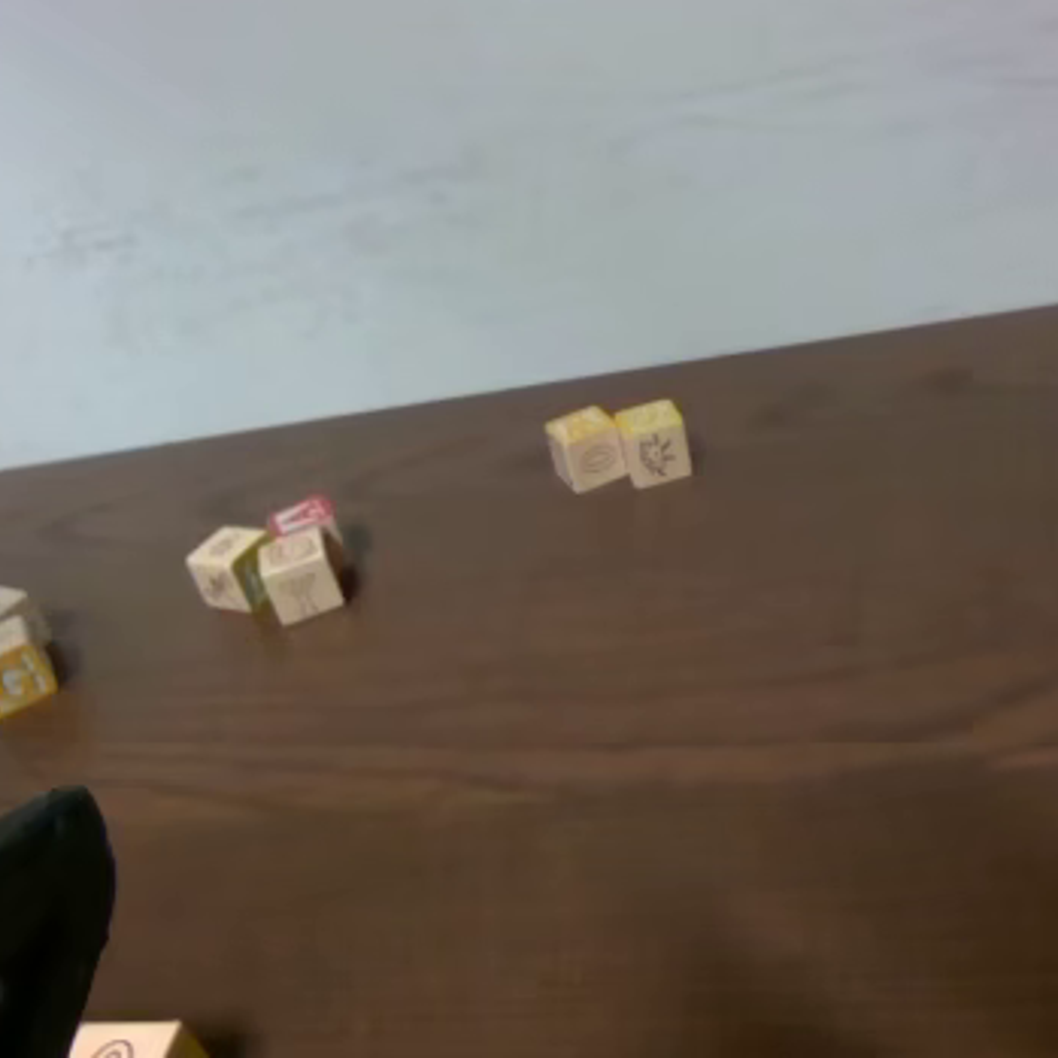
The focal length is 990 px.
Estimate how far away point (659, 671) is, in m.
0.369
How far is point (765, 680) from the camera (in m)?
0.353
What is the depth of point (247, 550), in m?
0.456
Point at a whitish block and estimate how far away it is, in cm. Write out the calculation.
Position in the image: (298, 562)
Edges: (286, 534), (313, 617)
Apparent span = sqrt((313 - 286)**2 + (617 - 534)**2) = 87 px
Physical span ~ 4.0 cm
Distance = focal length * physical span / apparent span = 990 * 4.0 / 87 = 45.5 cm
